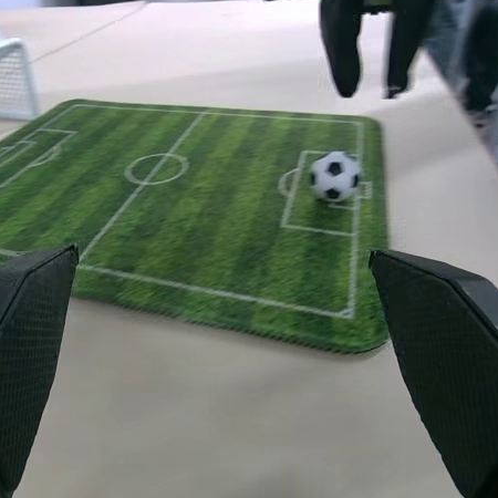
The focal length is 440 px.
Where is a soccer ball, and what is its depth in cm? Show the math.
Position in the image: (334, 173)
Endpoints: (310, 177), (360, 177)
Apparent size = 360 - 310 = 50 px
True size ≈ 2.2 cm
Depth = focal length × true size / apparent size = 440 × 2.2 / 50 = 19.4 cm
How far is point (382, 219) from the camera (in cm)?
19.2
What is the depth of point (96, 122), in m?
0.312
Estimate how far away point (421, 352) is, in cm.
8.2
